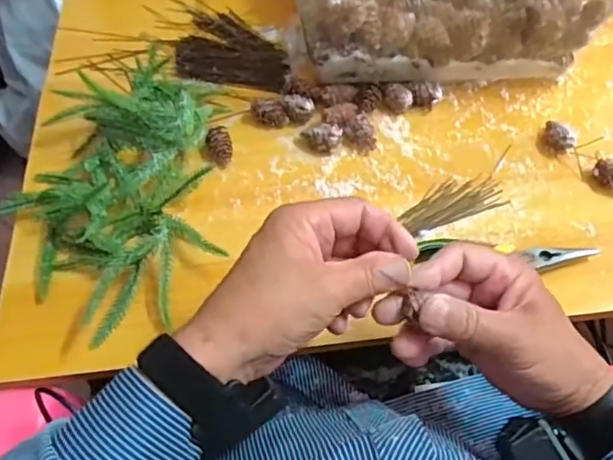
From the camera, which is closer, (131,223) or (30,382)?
(30,382)

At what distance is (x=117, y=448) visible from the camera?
11.70 inches

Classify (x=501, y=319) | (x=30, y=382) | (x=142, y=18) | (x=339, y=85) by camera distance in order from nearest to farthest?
(x=501, y=319), (x=30, y=382), (x=339, y=85), (x=142, y=18)

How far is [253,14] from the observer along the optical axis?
614mm

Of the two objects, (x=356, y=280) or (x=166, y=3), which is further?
(x=166, y=3)

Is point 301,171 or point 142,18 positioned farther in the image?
point 142,18

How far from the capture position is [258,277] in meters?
0.305

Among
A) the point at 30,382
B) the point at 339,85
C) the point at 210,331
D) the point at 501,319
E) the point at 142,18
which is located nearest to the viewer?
the point at 210,331

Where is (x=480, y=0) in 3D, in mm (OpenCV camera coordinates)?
(169, -223, 553)

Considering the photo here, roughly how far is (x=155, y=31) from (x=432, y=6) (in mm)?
278

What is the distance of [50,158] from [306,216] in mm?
304

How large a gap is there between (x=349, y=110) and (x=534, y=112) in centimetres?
17.8

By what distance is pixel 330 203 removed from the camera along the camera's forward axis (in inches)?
13.27

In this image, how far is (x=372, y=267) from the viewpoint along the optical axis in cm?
32.3

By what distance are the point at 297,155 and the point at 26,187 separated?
228 mm

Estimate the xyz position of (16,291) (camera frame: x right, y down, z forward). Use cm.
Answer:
(-21.4, 4.5, 45.2)

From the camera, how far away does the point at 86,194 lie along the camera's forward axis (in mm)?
455

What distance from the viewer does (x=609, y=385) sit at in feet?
1.093

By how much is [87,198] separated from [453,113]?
326mm

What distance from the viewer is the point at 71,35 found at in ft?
1.976

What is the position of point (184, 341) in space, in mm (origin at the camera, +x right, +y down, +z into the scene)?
(-61, 56, 297)

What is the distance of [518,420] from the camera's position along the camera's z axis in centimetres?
35.4

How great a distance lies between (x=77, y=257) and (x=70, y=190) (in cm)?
5.2
